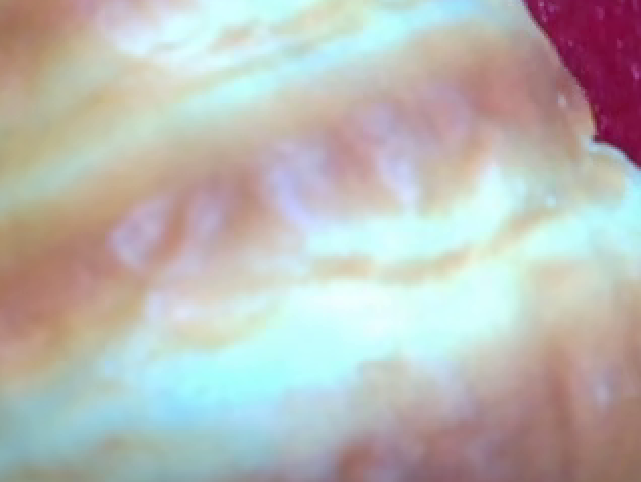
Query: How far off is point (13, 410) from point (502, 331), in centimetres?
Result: 3.2 cm
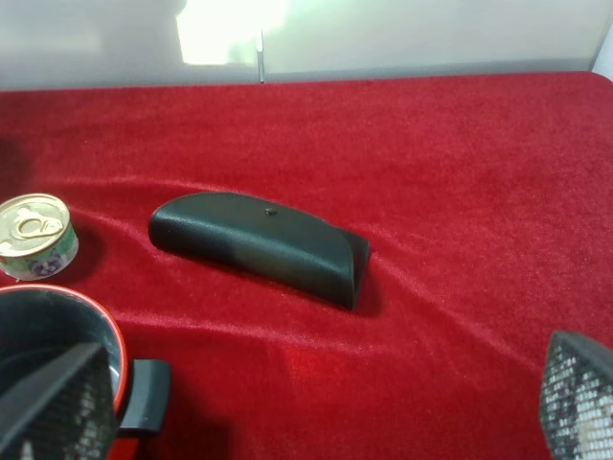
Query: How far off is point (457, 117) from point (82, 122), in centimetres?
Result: 39.1 cm
